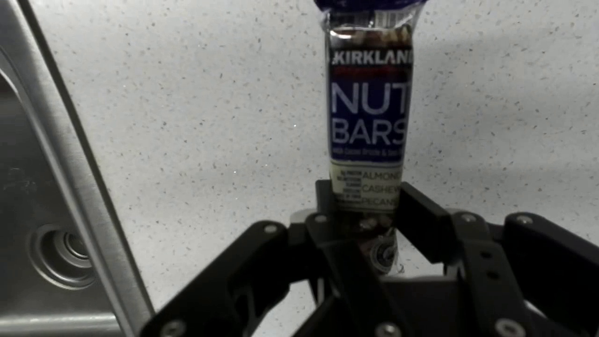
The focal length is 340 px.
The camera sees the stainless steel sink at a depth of 36 cm.
